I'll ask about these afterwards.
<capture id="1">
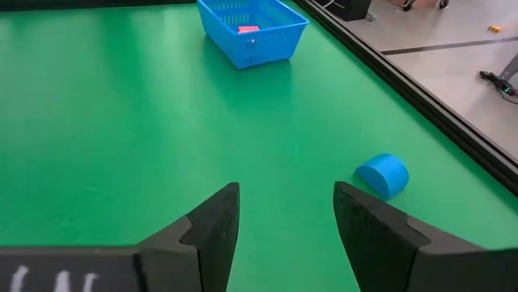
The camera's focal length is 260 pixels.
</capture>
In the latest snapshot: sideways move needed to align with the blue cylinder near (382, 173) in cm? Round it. right by 10cm
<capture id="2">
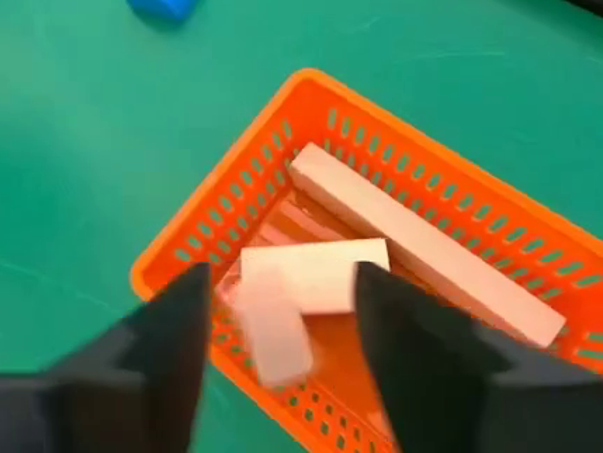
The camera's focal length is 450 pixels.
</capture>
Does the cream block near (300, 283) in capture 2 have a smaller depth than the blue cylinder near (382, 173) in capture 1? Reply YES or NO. YES
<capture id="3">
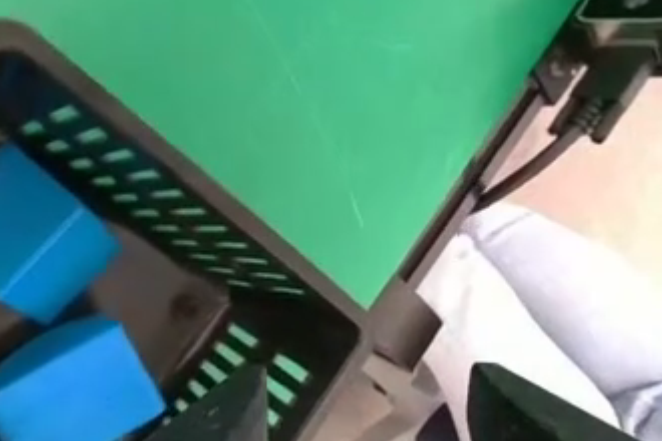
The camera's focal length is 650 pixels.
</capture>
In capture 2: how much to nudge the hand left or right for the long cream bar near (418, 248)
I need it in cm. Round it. right by 6cm
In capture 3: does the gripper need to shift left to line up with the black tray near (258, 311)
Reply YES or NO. YES
